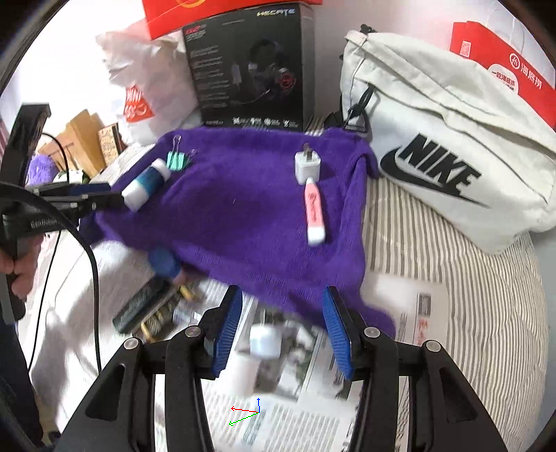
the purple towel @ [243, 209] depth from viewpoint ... 231 millimetres
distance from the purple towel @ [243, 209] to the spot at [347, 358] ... 193 millimetres
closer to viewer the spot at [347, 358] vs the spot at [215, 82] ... The spot at [347, 358]
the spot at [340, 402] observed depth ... 119 millimetres
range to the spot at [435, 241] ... 197 millimetres
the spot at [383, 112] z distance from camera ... 187 millimetres
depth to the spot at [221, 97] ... 315 millimetres
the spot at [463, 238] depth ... 197 millimetres
